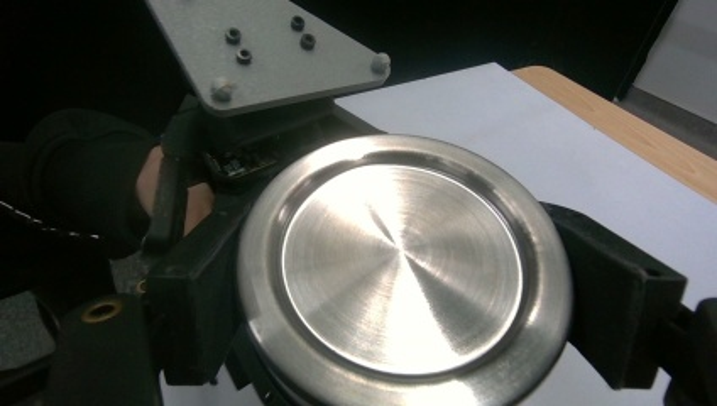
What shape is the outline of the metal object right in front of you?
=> The metal object has a round outline.
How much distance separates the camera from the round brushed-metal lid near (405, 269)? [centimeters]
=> 7.2
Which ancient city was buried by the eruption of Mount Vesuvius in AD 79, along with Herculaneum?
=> Pompeii
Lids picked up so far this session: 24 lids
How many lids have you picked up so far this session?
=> 24 lids
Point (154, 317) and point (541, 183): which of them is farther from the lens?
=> point (541, 183)
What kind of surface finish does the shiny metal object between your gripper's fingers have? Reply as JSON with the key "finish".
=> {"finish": "brushed"}
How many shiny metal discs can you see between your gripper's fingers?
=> There is one shiny metal disc.
